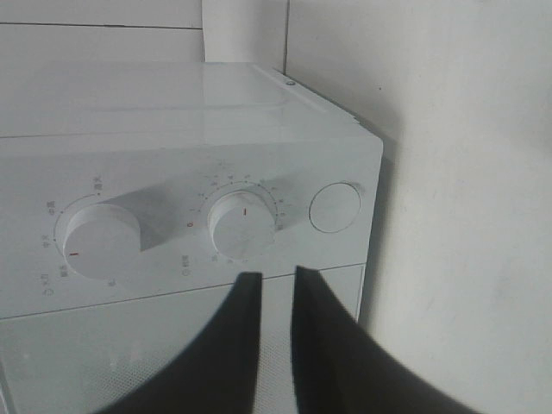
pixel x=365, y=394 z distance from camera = 6.3 cm
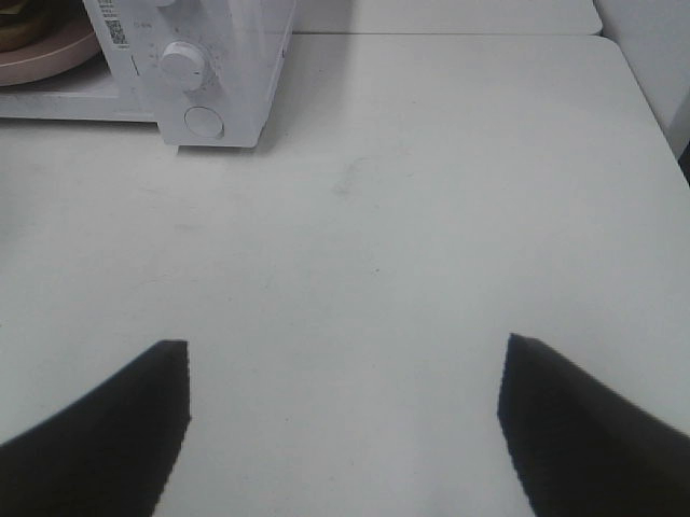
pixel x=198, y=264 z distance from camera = 45.4 cm
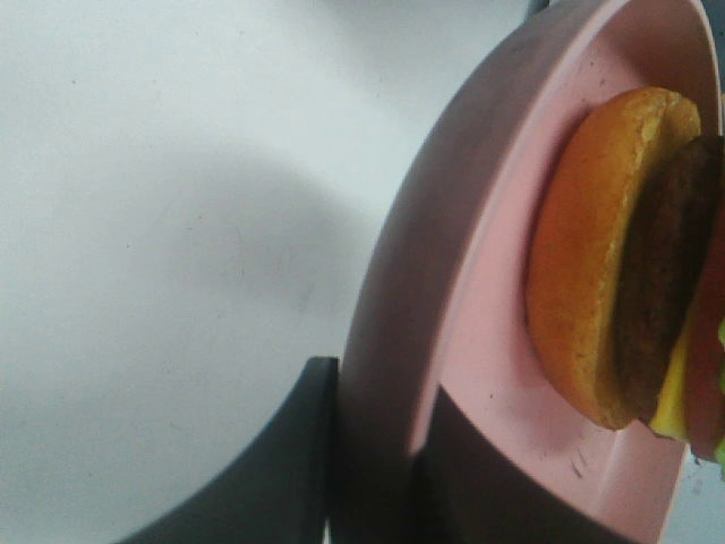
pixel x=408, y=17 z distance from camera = 37.4 cm
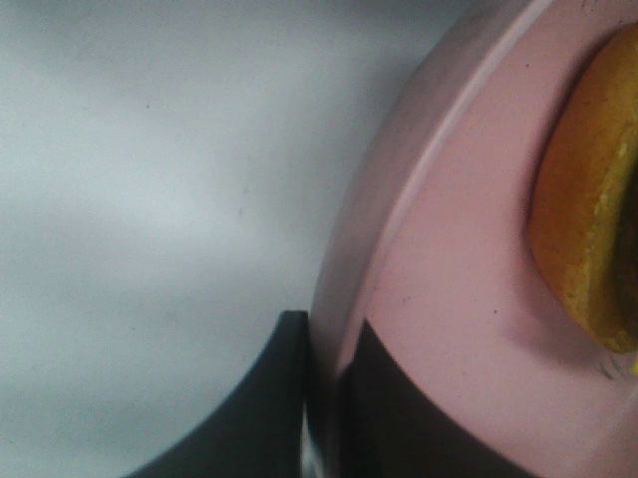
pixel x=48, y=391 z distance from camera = 20.2 cm
